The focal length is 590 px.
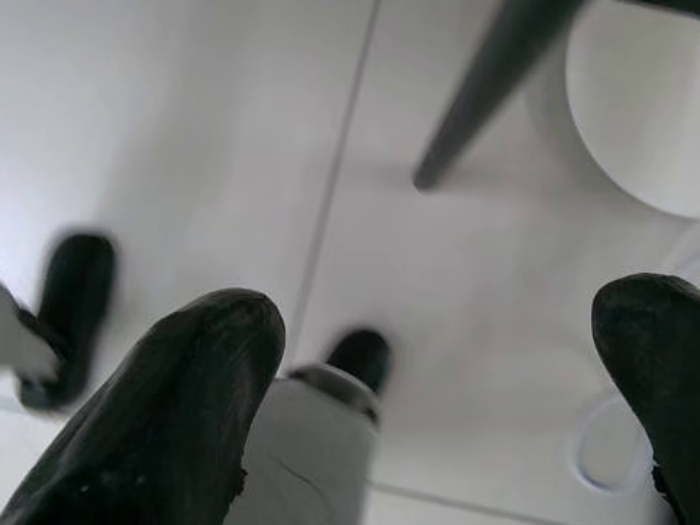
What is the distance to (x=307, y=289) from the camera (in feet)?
2.07

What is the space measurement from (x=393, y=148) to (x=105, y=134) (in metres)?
0.31

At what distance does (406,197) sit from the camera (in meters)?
0.64

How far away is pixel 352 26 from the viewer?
2.112 ft

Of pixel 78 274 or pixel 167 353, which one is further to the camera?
pixel 78 274

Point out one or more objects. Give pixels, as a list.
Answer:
- dark table leg (506,50)

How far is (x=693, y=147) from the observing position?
1.973ft

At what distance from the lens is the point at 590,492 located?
61.8 centimetres

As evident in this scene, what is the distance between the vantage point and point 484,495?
62.4cm

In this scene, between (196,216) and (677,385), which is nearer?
(677,385)

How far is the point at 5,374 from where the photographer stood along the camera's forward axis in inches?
25.21

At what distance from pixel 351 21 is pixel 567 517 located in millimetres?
591

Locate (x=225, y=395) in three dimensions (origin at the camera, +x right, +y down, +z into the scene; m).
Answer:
(-0.017, 0.018, 0.080)

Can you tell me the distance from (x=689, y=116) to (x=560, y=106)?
0.14 metres

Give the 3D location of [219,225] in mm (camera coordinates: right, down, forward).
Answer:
(-139, -40, 635)

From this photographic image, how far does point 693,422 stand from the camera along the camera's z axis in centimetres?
7.5

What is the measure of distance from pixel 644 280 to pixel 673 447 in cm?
2.6
